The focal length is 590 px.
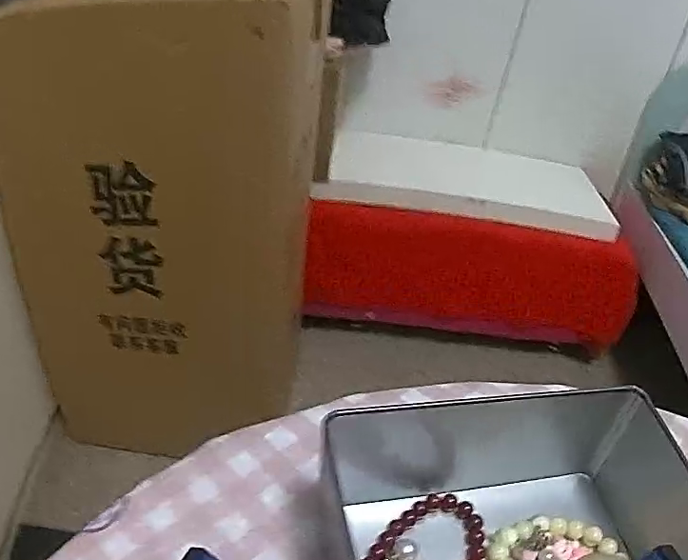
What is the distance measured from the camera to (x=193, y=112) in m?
0.710

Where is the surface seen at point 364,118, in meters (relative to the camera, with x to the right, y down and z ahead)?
(0.044, -0.416, 1.475)

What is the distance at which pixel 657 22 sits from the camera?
122.3cm

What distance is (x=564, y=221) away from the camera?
1238 millimetres

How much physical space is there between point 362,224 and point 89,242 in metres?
0.570

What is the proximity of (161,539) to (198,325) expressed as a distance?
70.3cm

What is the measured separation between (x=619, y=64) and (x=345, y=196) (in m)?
0.775

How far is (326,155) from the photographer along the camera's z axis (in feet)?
3.965

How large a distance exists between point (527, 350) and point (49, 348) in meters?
1.117

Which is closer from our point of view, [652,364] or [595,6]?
[595,6]

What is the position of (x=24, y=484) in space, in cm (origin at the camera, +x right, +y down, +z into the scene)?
(-62.4, 34.7, 95.4)

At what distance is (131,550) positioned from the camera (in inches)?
8.98

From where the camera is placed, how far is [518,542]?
0.236 meters

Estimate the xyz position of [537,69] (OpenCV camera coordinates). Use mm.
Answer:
(454, -544, 1351)

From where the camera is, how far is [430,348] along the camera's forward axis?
1.417 meters

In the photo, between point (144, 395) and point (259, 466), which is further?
point (144, 395)

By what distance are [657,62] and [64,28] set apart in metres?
1.320

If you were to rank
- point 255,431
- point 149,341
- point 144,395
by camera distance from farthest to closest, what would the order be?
point 144,395 → point 149,341 → point 255,431

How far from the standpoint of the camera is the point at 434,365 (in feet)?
4.499

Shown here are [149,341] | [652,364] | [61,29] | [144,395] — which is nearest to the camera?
[61,29]

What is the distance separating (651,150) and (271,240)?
1.052m

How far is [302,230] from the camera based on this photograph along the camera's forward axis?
42.20 inches
